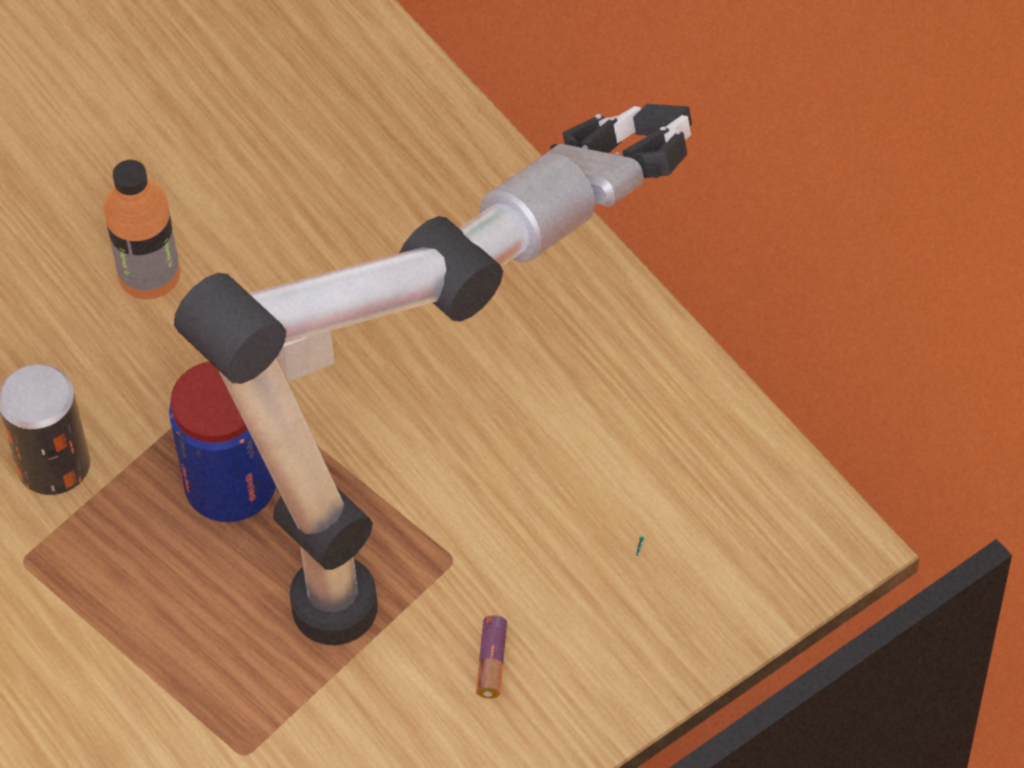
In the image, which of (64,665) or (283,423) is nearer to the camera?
(283,423)

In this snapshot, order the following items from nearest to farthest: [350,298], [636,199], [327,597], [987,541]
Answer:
[350,298] < [327,597] < [987,541] < [636,199]

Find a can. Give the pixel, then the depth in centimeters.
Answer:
(44, 429), 291.0 centimeters

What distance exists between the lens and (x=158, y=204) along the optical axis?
9.924 ft

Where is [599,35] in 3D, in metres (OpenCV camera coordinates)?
(0.106, -0.421, 4.093)

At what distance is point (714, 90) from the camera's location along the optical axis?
4.045 metres

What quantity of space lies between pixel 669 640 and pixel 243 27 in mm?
781

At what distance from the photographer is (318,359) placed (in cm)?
305.7

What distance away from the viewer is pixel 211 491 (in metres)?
2.939

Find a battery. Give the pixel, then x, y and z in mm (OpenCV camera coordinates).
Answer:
[491, 657], at (-17, 233, 2888)

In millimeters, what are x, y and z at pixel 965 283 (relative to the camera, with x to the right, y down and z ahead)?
(520, -115, 3891)

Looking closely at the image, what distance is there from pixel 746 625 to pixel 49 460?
622 mm

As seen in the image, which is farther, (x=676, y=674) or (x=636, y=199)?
(x=636, y=199)

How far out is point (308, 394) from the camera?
3058 millimetres

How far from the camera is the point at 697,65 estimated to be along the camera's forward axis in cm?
406.6

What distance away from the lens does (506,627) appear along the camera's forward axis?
9.557ft

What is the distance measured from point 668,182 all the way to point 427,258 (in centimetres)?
141.6

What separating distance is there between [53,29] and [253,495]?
1.939ft

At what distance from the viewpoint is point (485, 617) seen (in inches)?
114.70
